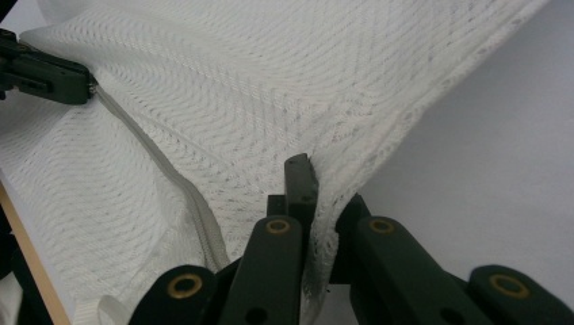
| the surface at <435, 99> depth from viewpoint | 3.8 in |
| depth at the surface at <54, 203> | 7.3 in |
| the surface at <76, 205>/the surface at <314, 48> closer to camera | the surface at <314, 48> |
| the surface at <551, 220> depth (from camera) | 3.6 in |
